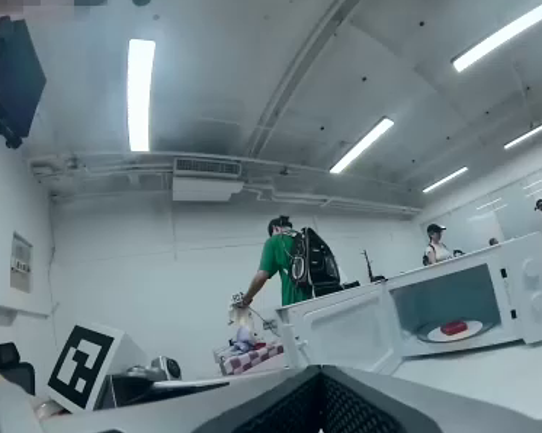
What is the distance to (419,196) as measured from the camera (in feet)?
18.359

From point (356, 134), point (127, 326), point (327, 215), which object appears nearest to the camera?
point (127, 326)

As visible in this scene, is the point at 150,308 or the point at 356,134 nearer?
the point at 150,308

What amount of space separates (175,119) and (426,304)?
3.332 meters

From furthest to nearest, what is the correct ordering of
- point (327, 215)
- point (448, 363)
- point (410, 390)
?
point (327, 215) → point (448, 363) → point (410, 390)

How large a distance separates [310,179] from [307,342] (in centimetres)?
422.5

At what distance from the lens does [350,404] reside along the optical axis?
0.207ft

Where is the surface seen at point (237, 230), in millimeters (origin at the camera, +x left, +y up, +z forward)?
(571, -226, 3815)

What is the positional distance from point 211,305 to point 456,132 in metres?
6.053

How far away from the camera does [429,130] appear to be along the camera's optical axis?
3833 mm

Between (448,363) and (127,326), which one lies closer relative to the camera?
(448,363)

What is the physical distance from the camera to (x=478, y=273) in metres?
0.502

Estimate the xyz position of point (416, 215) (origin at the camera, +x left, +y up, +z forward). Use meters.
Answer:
(-4.219, 0.171, 5.600)

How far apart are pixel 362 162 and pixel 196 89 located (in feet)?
11.881

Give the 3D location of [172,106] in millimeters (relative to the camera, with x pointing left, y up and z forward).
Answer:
(1253, 1380, 2698)

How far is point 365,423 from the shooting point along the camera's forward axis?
53 mm

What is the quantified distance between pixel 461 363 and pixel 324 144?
4.093 m

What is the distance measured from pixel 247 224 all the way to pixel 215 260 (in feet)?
2.833

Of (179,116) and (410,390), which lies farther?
(179,116)

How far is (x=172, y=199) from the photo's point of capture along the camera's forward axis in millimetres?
3683

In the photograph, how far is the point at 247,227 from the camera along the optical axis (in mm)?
3902

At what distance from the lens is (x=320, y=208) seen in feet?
15.342

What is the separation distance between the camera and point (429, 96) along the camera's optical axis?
306.2cm
